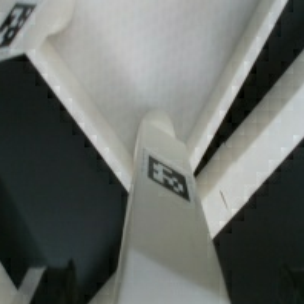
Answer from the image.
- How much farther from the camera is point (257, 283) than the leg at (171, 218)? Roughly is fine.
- 15 centimeters
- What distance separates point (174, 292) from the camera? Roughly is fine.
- 7 centimeters
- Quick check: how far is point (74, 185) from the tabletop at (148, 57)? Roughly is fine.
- 9 centimeters
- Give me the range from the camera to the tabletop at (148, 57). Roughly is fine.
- 20 centimeters
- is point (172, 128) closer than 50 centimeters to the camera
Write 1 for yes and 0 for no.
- 1
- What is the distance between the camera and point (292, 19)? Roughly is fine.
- 19 centimeters
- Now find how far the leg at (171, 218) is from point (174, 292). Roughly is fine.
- 2 centimeters
